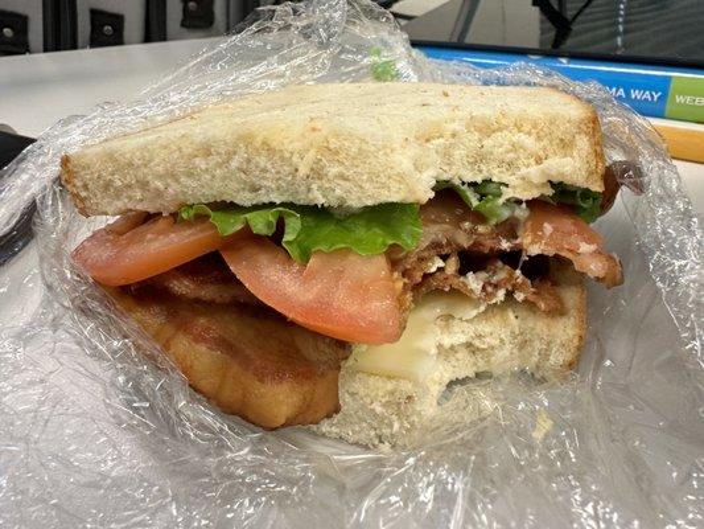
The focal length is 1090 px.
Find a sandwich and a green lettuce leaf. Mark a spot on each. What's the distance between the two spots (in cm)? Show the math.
Sandwich: at (354, 245), depth ≈ 22.7 cm
Green lettuce leaf: at (320, 225), depth ≈ 23.2 cm
Difference in the image plane ≈ 0.8 cm
Depth difference = 23.2 − 22.7 = 0.5 cm
Straight-line distance = √(difference in the image plane² + depth difference²) = √(0.8² + 0.5²) = 0.9 cm
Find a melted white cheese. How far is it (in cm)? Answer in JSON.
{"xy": [415, 339], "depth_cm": 24.6}
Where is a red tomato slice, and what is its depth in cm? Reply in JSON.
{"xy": [322, 288], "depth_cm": 22.8}
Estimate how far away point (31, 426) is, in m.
0.247
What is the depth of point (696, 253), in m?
0.254
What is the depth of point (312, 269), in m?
0.230
